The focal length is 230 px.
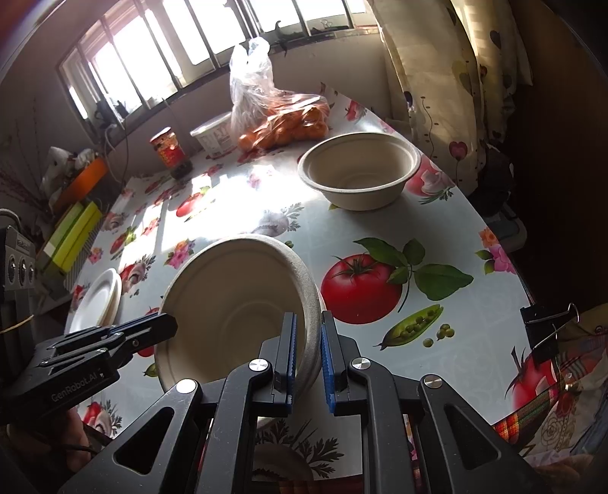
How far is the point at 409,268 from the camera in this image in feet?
0.612

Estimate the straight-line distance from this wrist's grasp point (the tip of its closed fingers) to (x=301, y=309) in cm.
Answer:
1.8

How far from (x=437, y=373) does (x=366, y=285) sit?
3.68 inches

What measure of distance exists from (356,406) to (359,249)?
16.5cm

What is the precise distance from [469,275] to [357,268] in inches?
4.03

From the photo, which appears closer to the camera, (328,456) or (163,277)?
(328,456)

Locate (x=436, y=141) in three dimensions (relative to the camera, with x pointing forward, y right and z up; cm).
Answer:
(38.6, 27.8, 24.3)

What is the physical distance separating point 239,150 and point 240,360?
0.442m

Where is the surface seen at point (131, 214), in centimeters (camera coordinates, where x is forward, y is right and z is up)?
(51.7, -48.1, 12.3)

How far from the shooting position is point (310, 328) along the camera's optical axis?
111 mm

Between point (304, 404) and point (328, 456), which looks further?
point (304, 404)

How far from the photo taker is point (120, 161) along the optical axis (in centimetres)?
62.3

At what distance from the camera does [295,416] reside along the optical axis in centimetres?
14.0

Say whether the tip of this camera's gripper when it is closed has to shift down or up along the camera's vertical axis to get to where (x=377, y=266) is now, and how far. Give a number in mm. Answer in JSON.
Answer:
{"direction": "up", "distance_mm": 29}

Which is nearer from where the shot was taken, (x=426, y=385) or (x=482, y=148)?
(x=426, y=385)

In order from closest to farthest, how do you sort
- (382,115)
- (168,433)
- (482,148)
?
1. (168,433)
2. (482,148)
3. (382,115)

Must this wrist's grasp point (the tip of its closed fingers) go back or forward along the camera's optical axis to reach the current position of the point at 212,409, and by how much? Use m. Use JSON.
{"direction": "back", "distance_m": 0.067}

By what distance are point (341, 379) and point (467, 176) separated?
0.499 meters

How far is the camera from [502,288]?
0.465 ft

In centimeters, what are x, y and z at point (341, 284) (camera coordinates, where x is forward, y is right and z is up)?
(19.9, 3.3, -2.2)

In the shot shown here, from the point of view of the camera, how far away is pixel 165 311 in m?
0.156

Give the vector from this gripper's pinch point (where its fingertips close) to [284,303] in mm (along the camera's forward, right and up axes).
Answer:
(34, -15, 5)

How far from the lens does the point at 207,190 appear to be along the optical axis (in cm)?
40.6

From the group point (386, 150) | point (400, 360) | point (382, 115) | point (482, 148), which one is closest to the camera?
point (400, 360)

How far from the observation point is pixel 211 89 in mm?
535

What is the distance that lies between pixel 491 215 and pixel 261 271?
2.214ft

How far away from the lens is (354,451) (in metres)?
0.112
